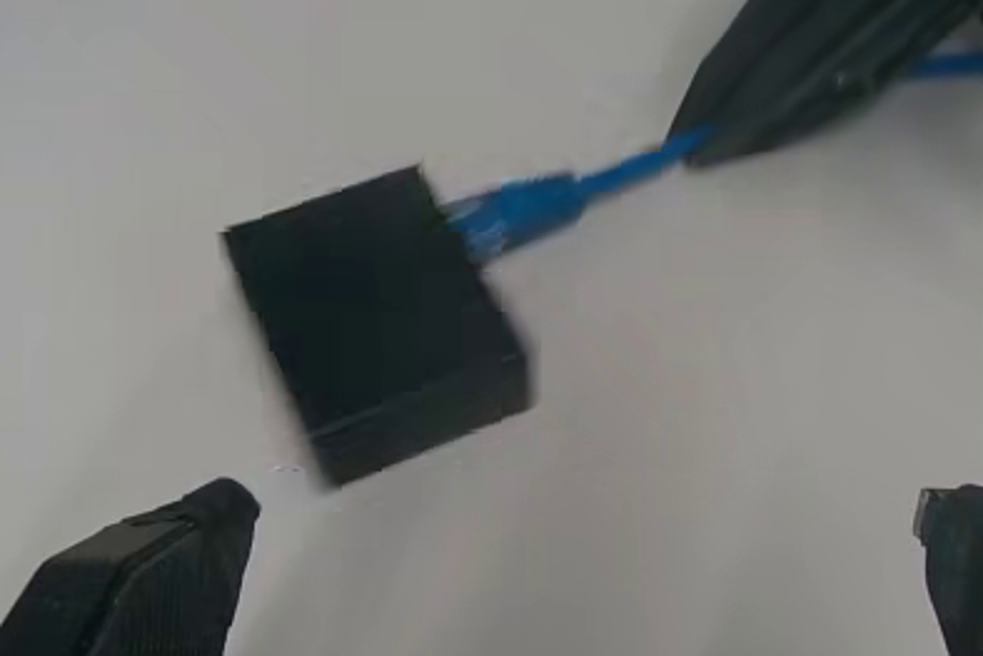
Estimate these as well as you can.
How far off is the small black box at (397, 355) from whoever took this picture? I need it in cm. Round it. 18 cm
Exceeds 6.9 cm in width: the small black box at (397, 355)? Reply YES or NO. NO
